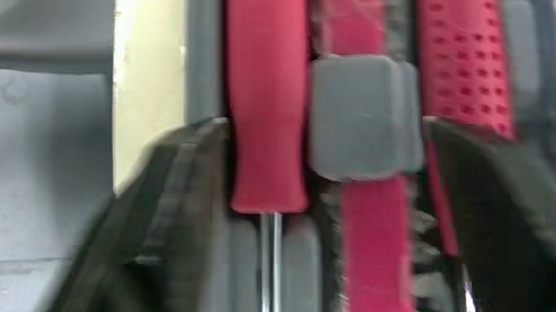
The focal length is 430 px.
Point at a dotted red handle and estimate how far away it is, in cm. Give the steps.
Position in the image: (458, 8)
Edges: (416, 11), (498, 4)
Size in the image = √((498 - 416)² + (11 - 4)²) = 82 px
True size ≈ 2.1 cm
Depth = focal length · true size / size in the image = 430 · 2.1 / 82 = 11.0 cm
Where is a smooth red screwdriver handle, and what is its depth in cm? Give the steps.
Position in the image: (266, 41)
Edges: (224, 45), (308, 45)
Size in the image = 308 - 224 = 84 px
True size ≈ 2.2 cm
Depth = focal length · true size / size in the image = 430 · 2.2 / 84 = 11.3 cm
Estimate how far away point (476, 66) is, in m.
0.108
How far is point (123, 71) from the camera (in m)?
0.134
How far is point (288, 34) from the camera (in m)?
0.113
